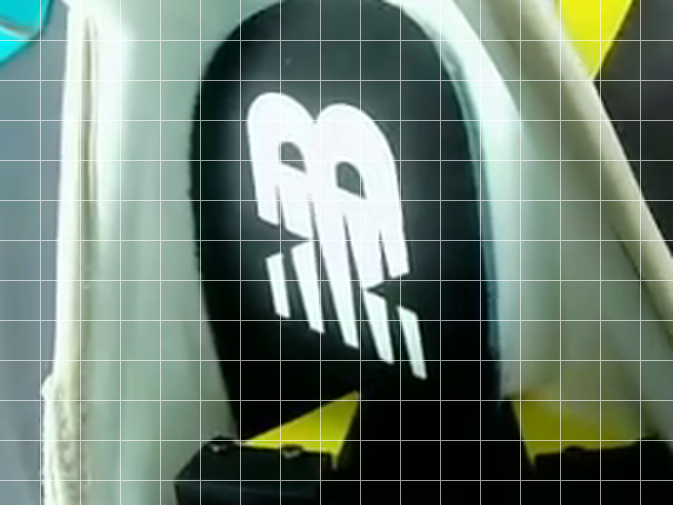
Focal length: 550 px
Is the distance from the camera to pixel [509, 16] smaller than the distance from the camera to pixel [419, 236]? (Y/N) Y
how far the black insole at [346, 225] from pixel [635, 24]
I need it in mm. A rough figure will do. 88 mm
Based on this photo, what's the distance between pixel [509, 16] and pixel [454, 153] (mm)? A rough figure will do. 35 mm
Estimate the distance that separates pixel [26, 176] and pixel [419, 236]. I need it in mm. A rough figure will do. 207 mm
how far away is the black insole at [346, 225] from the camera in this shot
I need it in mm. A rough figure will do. 111 mm
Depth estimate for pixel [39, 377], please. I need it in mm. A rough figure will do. 223 mm
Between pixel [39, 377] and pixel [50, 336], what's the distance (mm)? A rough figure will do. 24 mm
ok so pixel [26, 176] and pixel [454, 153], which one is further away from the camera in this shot pixel [26, 176]
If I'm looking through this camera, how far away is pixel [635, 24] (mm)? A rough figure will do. 113 mm
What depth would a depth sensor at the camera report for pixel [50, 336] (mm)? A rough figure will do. 217 mm
